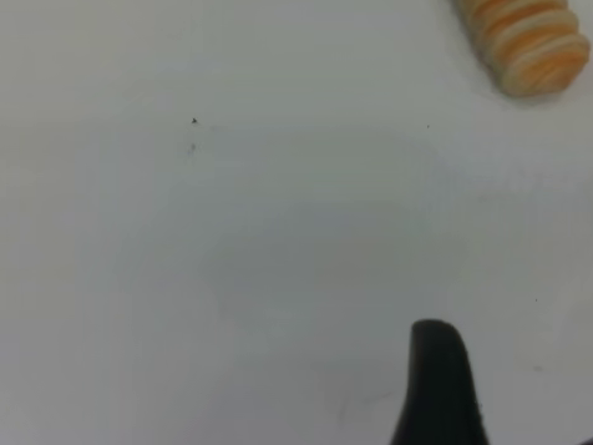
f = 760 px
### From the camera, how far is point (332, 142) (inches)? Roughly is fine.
20 inches

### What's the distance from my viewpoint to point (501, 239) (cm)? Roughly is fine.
47 centimeters

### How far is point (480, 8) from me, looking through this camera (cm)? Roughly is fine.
51 centimeters

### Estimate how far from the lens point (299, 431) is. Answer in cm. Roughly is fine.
42 centimeters

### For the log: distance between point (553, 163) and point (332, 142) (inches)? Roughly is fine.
6 inches

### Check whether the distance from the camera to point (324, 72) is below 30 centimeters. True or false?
false

